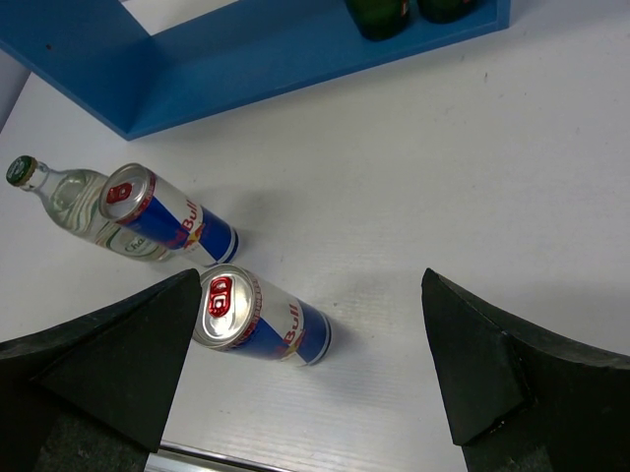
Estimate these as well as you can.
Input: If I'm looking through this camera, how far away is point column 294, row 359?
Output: approx. 29.1 cm
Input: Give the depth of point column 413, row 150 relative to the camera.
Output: approx. 37.5 cm
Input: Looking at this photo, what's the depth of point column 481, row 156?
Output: approx. 34.8 cm
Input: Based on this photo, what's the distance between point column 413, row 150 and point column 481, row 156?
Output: approx. 6.3 cm
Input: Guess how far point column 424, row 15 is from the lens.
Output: approx. 41.4 cm
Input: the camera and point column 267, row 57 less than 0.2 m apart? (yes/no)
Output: no
